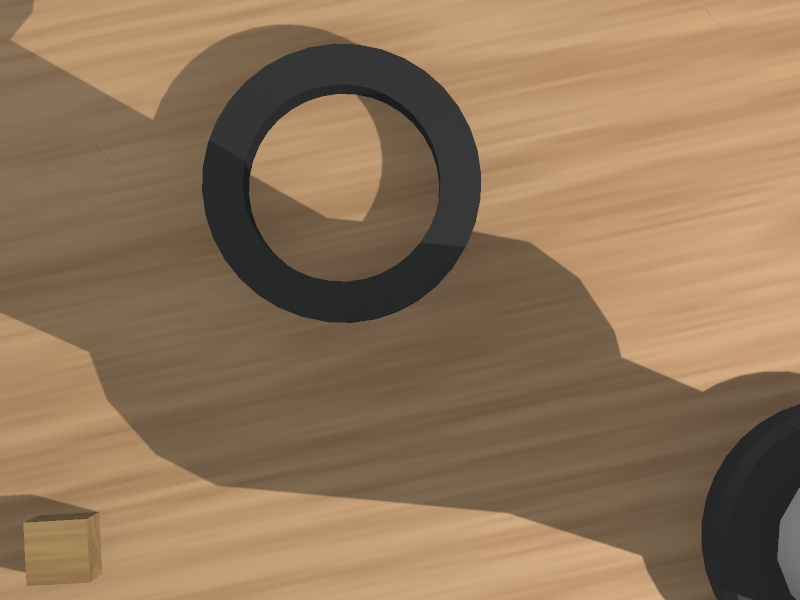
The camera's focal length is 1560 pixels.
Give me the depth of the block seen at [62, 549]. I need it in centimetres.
59.8 centimeters
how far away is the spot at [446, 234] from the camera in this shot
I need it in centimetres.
60.0 centimeters
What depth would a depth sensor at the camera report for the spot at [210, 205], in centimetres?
60.1 centimeters
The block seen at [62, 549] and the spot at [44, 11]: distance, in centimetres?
21.3 centimeters
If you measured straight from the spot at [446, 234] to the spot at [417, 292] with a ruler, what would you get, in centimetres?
2.5 centimeters
